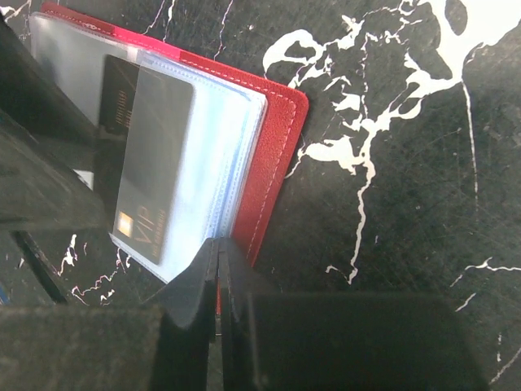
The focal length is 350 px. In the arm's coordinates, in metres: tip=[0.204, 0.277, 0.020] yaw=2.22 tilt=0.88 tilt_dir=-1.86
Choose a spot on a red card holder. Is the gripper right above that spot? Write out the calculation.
Red card holder: at (286, 101)
Spot straight below the gripper: (229, 239)
Offset right in the image ≈ 0.029 m
Offset up in the image ≈ 0.057 m
Image right, in the arm's axes = (cos(yaw), sin(yaw)) = (cos(2.22), sin(2.22)) = (-0.605, 0.797)
Image up, in the arm's axes = (-sin(yaw), cos(yaw)) = (-0.797, -0.605)
Move = offset right × image right + offset up × image up = 0.029 × (-0.605, 0.797) + 0.057 × (-0.797, -0.605) = (-0.063, -0.011) m
Goal = tip + move = (0.204, 0.277) + (-0.063, -0.011) = (0.141, 0.266) m
Distance to move = √((-0.063)² + (-0.011)²) = 0.064 m
Lined up (within 0.02 m)? 0.064 ≥ 0.02, so no
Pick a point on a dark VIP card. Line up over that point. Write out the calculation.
Dark VIP card: at (145, 98)
Spot straight below the gripper: (229, 239)
Offset right in the image ≈ -0.033 m
Offset up in the image ≈ 0.060 m
Image right, in the arm's axes = (cos(yaw), sin(yaw)) = (cos(2.22), sin(2.22)) = (-0.605, 0.797)
Image up, in the arm's axes = (-sin(yaw), cos(yaw)) = (-0.797, -0.605)
Move = offset right × image right + offset up × image up = -0.033 × (-0.605, 0.797) + 0.060 × (-0.797, -0.605) = (-0.028, -0.063) m
Goal = tip + move = (0.204, 0.277) + (-0.028, -0.063) = (0.176, 0.214) m
Distance to move = √((-0.028)² + (-0.063)²) = 0.069 m
Already lined up (within 0.02 m)? 0.069 ≥ 0.02, so no
